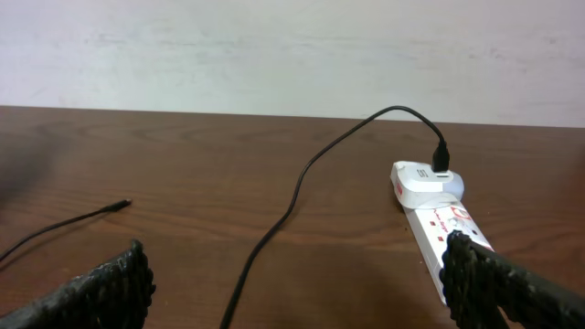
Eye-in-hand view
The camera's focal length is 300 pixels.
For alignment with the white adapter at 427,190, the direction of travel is right.
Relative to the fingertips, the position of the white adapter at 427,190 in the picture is higher.
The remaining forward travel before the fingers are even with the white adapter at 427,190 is 21.0 centimetres.
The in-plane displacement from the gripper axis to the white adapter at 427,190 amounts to 14.8 centimetres right and 9.0 centimetres down.
